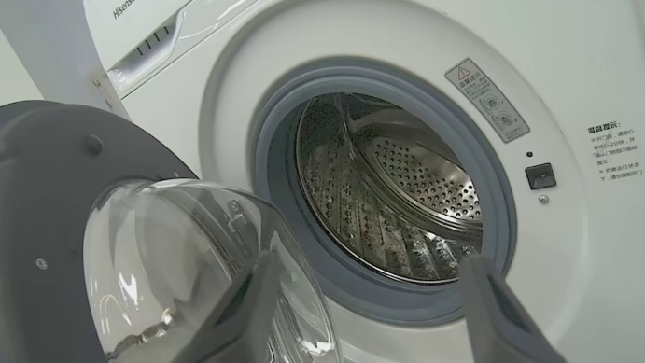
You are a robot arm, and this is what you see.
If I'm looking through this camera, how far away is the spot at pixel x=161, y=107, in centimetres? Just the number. 58.5
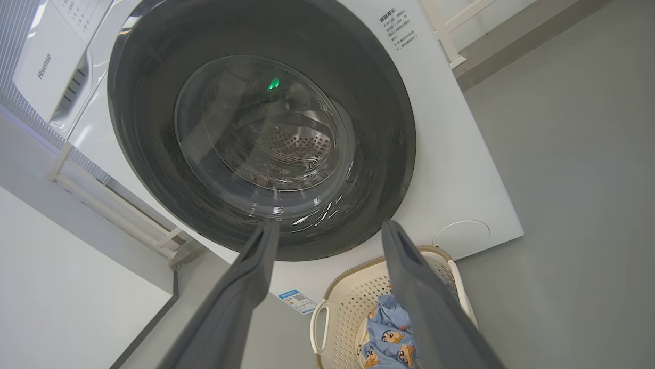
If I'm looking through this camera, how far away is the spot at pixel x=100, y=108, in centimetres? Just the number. 39.9
